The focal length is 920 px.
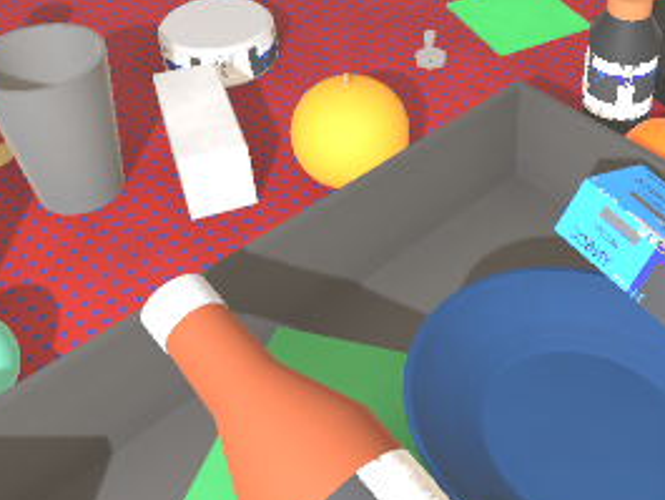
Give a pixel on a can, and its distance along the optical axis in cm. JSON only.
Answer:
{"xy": [219, 38], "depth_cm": 68.6}

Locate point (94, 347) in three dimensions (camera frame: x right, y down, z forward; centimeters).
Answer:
(-10.2, 4.1, 43.5)

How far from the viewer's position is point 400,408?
1.389ft

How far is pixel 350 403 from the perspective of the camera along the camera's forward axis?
357mm

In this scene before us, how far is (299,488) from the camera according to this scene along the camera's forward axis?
0.333 m

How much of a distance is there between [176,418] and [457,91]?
32.0cm

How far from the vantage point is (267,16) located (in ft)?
2.311

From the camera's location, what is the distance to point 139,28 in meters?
0.770

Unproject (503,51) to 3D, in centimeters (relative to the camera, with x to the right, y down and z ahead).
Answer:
(13.4, -15.6, 70.5)

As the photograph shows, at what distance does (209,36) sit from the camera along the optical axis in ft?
2.260

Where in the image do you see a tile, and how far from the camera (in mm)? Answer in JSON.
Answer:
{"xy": [518, 16], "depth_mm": 741}

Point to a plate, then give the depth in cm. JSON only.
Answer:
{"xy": [601, 433], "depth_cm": 39.7}

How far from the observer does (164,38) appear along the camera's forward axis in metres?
0.693

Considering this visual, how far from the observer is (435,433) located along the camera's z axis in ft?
1.223
